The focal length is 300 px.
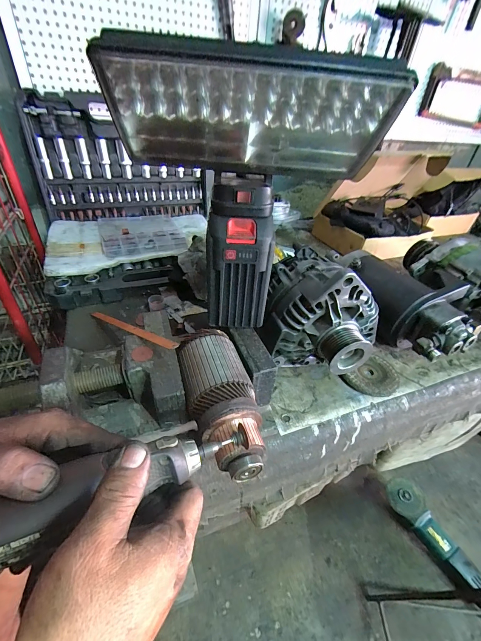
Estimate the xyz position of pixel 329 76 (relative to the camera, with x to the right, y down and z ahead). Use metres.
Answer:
(0.061, -0.169, 0.205)

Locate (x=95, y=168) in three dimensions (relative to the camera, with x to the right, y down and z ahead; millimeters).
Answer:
(-328, -345, 670)

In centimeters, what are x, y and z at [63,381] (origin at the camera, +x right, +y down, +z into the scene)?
(-18.0, 6.2, 30.1)

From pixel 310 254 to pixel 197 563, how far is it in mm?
769

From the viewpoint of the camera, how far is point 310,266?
419 mm

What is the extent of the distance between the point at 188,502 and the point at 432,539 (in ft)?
2.85

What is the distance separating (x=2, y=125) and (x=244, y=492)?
82.3 centimetres

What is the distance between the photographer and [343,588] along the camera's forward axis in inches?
27.79

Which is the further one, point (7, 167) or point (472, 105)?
point (472, 105)

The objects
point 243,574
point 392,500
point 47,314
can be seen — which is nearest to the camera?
point 243,574

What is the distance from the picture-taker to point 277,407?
0.41 metres

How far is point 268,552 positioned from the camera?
0.75m

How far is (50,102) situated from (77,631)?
78.4cm

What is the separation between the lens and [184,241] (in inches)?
25.66

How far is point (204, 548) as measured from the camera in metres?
0.74

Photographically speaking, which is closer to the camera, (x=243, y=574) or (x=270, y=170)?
(x=270, y=170)

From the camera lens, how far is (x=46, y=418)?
0.23m

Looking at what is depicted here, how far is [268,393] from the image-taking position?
1.228 feet

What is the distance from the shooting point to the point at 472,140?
111.6 centimetres

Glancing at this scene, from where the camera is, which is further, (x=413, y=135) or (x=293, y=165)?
(x=413, y=135)

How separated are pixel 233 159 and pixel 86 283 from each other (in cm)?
38.4

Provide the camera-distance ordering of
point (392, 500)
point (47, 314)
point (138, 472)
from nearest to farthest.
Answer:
point (138, 472) < point (392, 500) < point (47, 314)

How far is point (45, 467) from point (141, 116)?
0.27 meters
